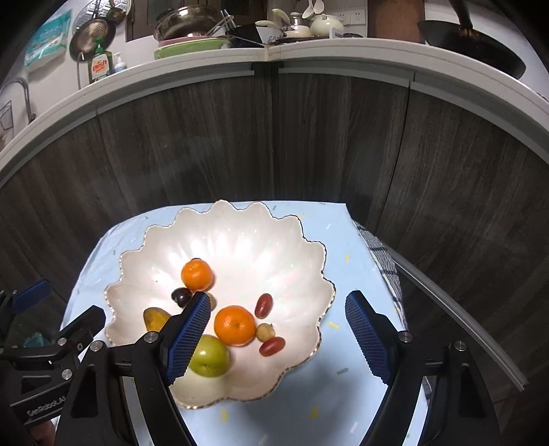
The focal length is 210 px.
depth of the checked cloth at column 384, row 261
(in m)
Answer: 0.314
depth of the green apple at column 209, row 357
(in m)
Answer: 0.174
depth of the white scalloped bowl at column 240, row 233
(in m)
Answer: 0.321
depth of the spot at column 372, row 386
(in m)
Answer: 0.176
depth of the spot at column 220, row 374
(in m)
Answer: 0.179
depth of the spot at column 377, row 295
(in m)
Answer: 0.262
